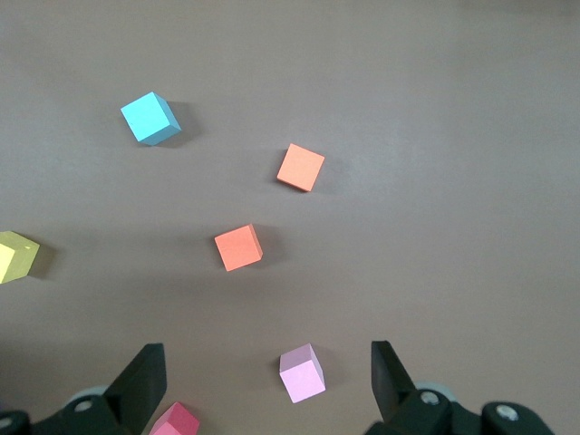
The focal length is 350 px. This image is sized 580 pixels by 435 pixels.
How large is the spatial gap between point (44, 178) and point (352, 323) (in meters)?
0.609

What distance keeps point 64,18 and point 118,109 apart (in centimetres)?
17.6

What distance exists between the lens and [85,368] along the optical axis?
644mm

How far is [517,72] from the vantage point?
61.1cm

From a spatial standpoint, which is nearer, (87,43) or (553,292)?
(87,43)

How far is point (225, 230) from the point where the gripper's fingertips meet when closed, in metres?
0.478

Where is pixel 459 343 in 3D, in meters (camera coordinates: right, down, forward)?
(0.312, 0.232, 0.647)

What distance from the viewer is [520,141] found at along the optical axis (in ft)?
2.034

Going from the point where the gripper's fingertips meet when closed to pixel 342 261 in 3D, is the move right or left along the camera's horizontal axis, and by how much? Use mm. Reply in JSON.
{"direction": "right", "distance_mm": 101}

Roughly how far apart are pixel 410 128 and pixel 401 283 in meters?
0.278

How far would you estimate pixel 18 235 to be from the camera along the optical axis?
622 mm

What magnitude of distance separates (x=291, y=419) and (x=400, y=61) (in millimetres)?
681

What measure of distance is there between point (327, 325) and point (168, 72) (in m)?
0.531

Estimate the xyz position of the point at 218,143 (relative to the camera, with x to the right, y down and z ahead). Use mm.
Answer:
(-128, -132, 616)

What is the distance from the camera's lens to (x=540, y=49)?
60.9cm

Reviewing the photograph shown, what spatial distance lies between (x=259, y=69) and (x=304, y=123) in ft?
0.398

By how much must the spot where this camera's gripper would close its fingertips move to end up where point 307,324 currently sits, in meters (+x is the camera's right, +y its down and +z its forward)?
(0.040, 0.134, 0.478)

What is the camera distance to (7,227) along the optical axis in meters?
0.623

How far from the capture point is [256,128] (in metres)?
0.615

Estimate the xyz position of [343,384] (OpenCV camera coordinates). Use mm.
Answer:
(95, 309, 650)

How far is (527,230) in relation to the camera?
632 millimetres

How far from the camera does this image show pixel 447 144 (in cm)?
62.0

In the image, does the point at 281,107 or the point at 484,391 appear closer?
the point at 281,107

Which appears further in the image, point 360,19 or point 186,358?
point 186,358

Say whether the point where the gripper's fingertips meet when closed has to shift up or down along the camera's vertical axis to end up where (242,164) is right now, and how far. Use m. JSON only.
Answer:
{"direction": "up", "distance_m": 0.156}
